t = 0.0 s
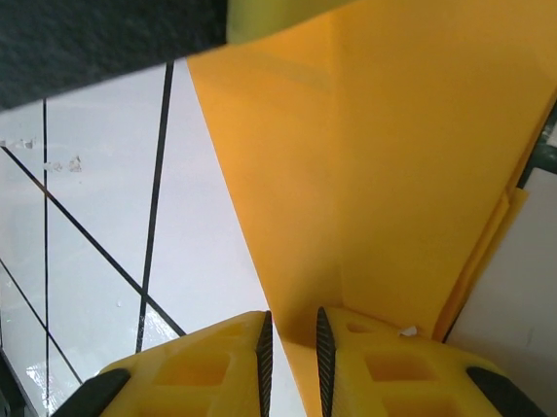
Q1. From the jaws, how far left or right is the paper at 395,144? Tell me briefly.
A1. Estimate: 0.019 m right.

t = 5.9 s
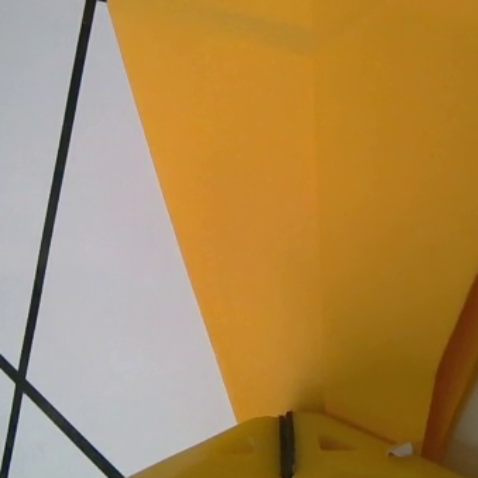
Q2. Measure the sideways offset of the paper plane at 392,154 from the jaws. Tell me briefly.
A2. Estimate: 0.014 m right.

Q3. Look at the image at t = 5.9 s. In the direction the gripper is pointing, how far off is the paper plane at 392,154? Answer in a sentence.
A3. It's 0.008 m.

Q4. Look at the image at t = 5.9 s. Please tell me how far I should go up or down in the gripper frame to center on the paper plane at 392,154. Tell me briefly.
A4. 0.049 m up in the tool frame.

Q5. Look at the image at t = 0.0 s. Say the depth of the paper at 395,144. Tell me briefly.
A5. 0.076 m.

